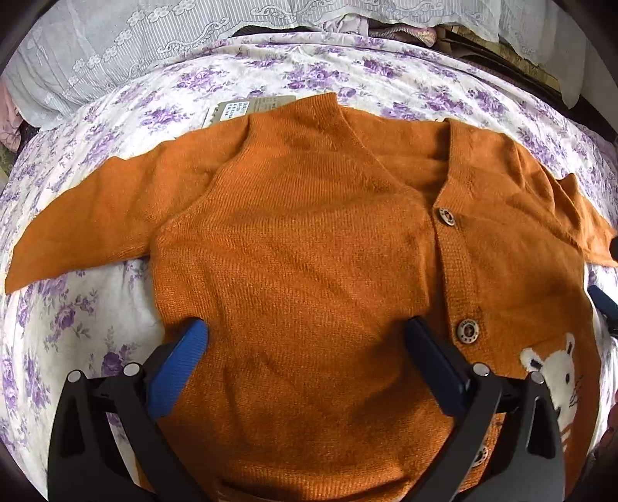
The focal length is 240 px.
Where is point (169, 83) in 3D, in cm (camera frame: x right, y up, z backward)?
(-19.6, 24.3, -23.4)

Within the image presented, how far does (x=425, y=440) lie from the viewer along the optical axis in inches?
2.61

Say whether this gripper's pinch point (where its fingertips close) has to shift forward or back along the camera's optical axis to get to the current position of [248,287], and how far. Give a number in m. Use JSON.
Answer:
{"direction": "back", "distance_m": 0.029}

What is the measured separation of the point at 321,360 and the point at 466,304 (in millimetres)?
72

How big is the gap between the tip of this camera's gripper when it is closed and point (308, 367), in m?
0.04

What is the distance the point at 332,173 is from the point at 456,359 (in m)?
0.12

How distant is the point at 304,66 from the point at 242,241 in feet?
0.87

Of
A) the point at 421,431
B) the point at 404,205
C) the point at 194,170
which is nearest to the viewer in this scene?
the point at 421,431

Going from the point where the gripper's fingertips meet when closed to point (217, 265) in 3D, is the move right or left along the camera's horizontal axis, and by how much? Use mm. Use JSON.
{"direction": "left", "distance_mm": 40}

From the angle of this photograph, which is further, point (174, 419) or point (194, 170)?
point (194, 170)

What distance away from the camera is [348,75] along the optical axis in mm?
223

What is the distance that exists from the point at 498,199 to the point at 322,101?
16.0 cm

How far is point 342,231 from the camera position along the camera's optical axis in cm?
11.2

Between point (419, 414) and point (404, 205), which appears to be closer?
point (419, 414)

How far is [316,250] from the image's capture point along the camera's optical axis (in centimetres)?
10.8

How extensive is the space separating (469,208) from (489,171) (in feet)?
0.21

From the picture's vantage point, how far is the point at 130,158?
0.522 feet

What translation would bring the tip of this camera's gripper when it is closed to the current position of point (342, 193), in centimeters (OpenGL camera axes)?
(2.1, 6.9, -0.1)

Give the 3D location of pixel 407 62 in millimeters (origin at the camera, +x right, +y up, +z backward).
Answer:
(138, 258, -222)

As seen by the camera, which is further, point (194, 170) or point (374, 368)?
point (194, 170)

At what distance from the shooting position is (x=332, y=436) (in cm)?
7.4

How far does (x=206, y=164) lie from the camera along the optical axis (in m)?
0.15

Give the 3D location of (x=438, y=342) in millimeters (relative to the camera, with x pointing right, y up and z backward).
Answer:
(51, -35, -77)

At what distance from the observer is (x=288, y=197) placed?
13.1 cm

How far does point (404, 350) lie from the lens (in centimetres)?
9.3

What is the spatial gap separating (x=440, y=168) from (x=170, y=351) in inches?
7.67

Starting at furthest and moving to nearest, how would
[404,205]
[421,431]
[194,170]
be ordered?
[194,170]
[404,205]
[421,431]
